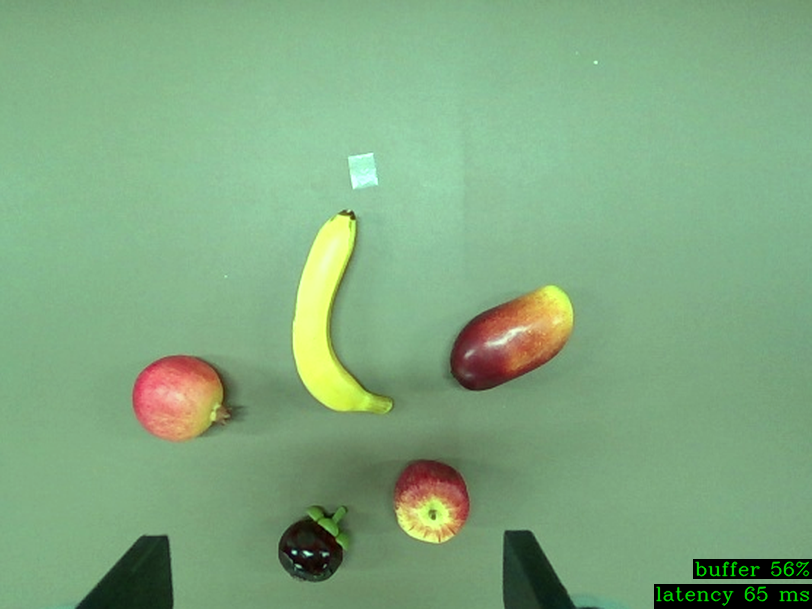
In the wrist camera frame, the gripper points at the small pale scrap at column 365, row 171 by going up.
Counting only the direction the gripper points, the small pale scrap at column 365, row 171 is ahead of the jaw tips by 0.371 m.
